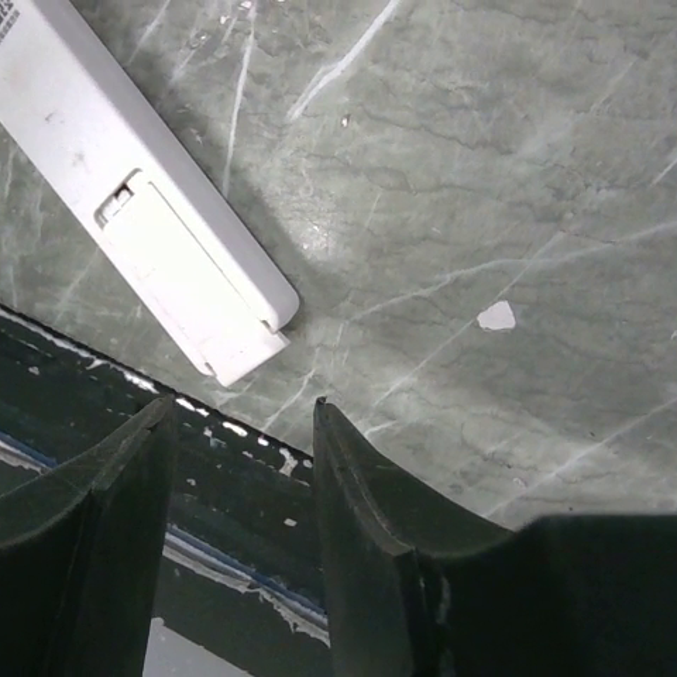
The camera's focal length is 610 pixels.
the small white fleck at [498, 320] L/R of the gripper:
Right
the small white fleck at [498, 320] forward offset from fingertips along the gripper's pointing direction:
1.3 in
